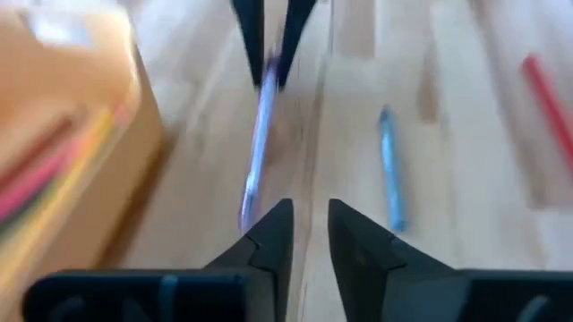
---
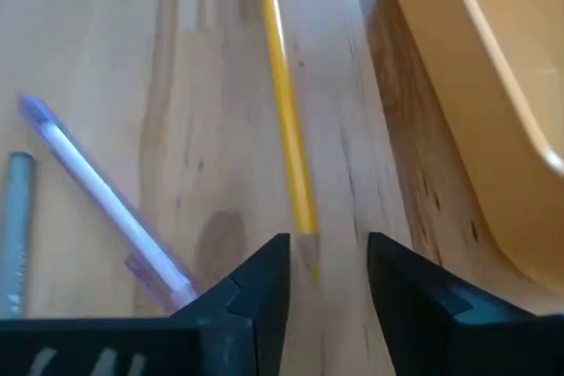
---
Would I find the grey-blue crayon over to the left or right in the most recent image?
Left
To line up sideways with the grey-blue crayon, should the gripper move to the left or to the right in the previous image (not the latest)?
Right
